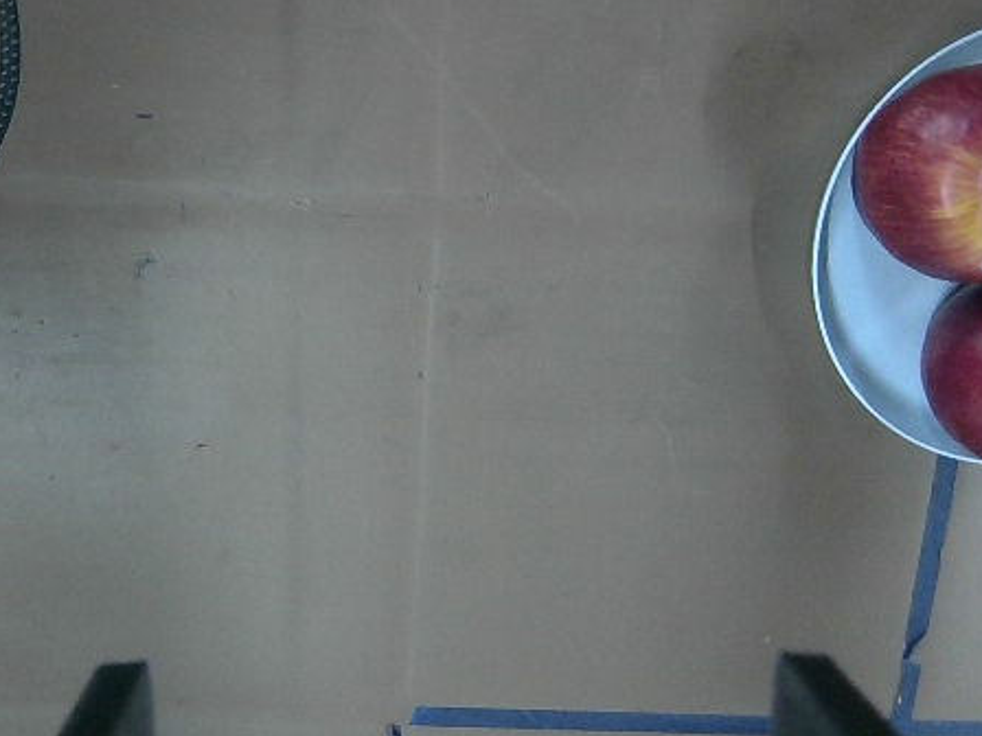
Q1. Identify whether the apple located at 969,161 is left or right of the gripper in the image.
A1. right

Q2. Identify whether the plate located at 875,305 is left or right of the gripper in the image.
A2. right

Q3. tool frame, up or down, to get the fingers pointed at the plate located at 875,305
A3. up

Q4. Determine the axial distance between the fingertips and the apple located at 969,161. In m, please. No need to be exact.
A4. 0.20

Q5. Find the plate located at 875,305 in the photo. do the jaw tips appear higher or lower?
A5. lower

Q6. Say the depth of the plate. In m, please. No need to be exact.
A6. 0.43

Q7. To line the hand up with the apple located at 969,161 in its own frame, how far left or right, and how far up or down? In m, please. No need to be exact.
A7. right: 0.19; up: 0.09

